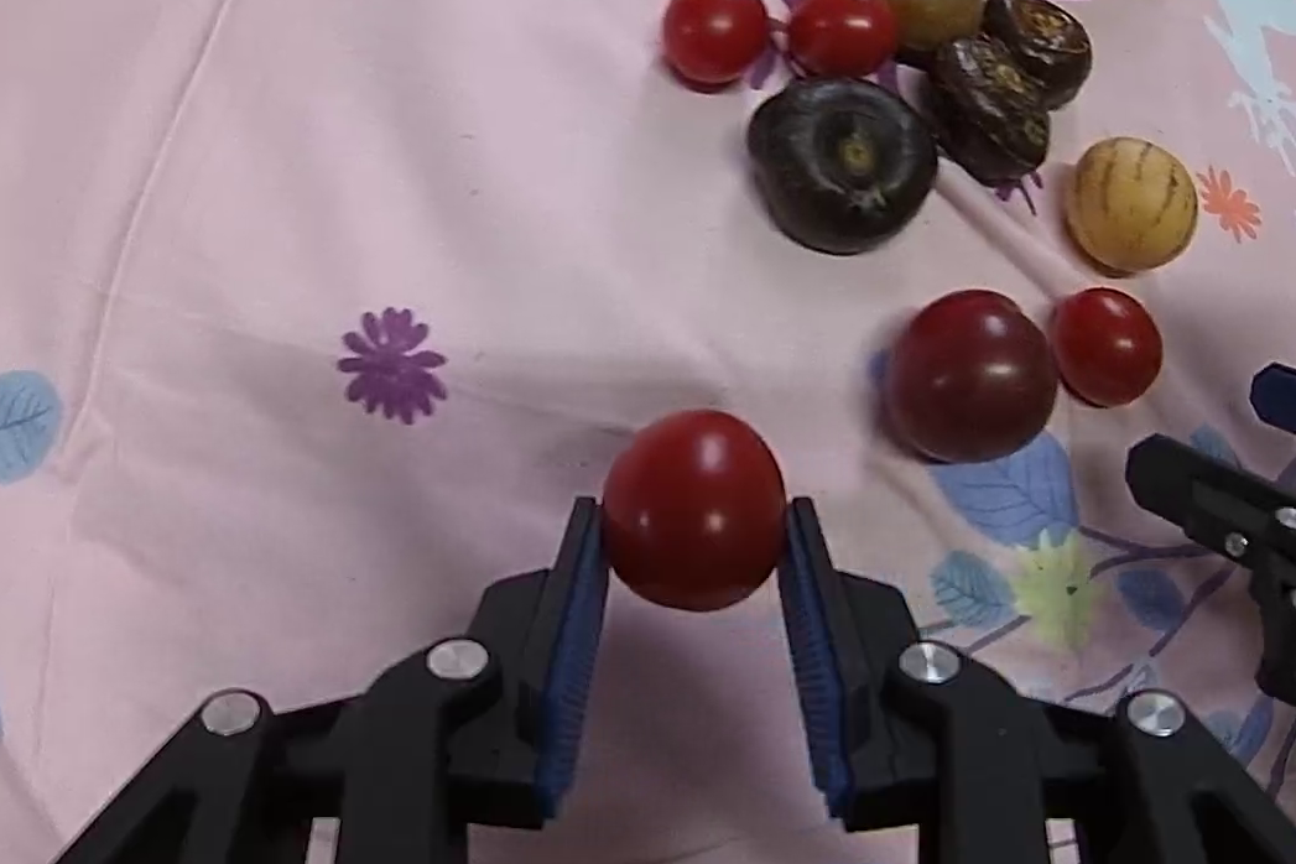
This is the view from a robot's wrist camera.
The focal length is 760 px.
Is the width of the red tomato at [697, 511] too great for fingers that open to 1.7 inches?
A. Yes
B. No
B.
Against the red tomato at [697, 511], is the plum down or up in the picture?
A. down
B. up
B.
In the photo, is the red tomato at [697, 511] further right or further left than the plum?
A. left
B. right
A.
